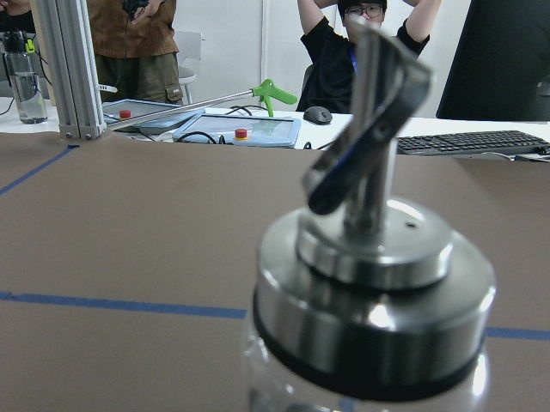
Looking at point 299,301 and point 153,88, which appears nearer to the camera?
point 299,301

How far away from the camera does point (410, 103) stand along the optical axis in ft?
0.447

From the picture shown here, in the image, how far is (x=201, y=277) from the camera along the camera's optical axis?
0.343m

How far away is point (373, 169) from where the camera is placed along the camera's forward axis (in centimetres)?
15.0

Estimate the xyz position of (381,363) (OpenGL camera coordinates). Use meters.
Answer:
(0.038, -0.057, -0.142)

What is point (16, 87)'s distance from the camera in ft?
3.462

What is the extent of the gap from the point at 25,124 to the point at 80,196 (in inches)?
31.49

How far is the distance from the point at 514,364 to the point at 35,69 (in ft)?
4.048

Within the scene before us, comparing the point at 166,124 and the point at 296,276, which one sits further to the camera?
the point at 166,124

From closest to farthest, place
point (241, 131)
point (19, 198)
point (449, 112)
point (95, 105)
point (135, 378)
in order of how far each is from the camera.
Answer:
point (135, 378) < point (19, 198) < point (95, 105) < point (449, 112) < point (241, 131)

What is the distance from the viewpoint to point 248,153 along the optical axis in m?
0.636

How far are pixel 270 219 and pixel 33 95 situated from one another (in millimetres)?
963

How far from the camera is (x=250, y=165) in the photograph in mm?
588

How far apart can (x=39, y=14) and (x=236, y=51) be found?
1.925 m

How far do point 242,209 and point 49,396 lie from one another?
26.8 centimetres

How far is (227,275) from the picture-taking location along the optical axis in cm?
34.7

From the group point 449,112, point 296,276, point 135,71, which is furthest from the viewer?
point 135,71

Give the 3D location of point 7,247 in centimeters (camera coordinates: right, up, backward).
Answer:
(-25.4, -4.1, -37.4)

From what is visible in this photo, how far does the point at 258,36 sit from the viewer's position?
2.338m

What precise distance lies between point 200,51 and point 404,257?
2295 mm

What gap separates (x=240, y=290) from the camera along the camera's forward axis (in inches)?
12.99

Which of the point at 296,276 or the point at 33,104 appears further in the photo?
the point at 33,104

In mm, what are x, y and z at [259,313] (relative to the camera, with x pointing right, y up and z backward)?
(-7, -47, -169)
